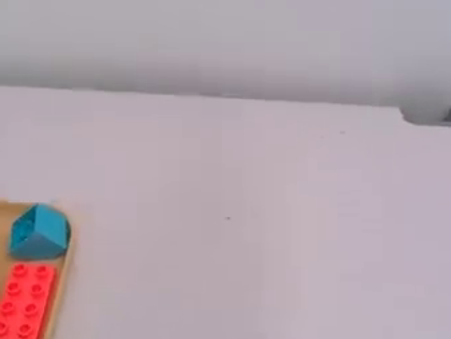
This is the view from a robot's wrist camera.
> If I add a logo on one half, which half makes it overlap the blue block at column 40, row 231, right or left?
Left
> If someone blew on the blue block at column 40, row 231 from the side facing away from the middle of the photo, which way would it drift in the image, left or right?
Right
